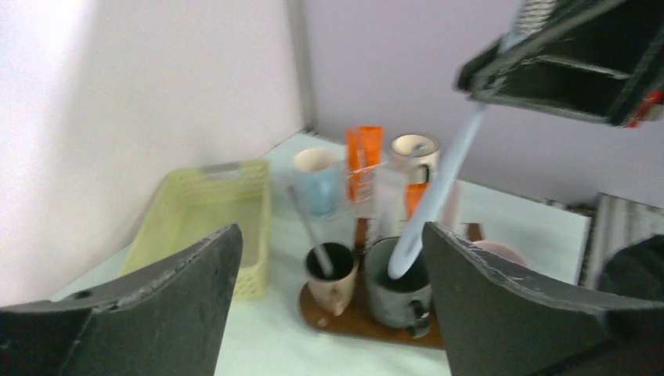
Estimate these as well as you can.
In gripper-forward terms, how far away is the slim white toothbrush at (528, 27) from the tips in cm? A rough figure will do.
9 cm
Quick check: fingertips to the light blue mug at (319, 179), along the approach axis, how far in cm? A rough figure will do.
31 cm
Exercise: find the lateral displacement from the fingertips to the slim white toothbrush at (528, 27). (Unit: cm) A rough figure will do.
right by 10 cm
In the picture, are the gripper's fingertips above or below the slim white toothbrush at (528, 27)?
below
